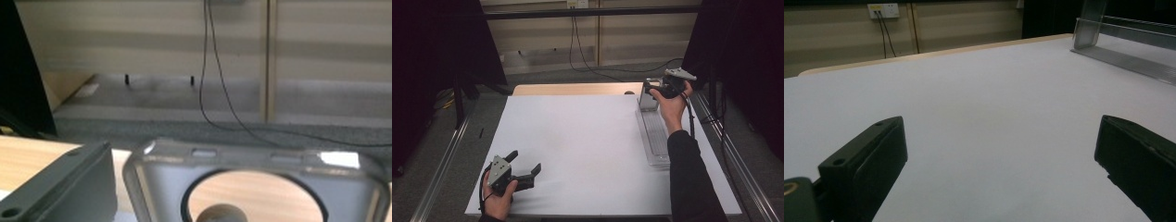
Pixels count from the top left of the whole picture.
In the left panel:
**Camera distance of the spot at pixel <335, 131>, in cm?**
145.0cm.

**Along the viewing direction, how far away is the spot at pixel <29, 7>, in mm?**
1501mm.

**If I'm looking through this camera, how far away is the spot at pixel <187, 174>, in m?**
0.098m.

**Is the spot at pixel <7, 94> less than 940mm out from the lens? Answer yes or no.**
No.

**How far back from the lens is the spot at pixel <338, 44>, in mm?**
1240mm.

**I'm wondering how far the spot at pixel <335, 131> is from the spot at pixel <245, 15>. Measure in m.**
0.686m.

